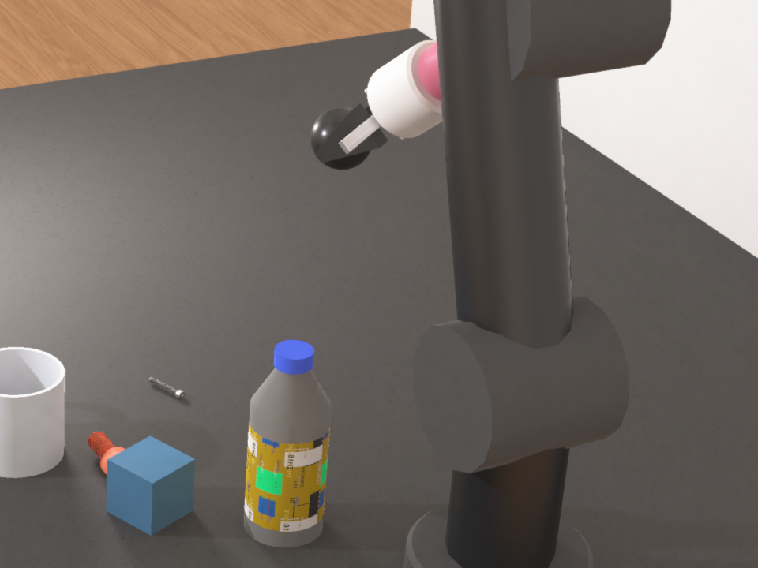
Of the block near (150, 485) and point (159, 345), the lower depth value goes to the block near (150, 485).
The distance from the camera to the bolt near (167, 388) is 1.89 metres.
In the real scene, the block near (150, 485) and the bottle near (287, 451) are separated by 0.11 metres, point to point.
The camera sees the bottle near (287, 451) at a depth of 1.66 metres.
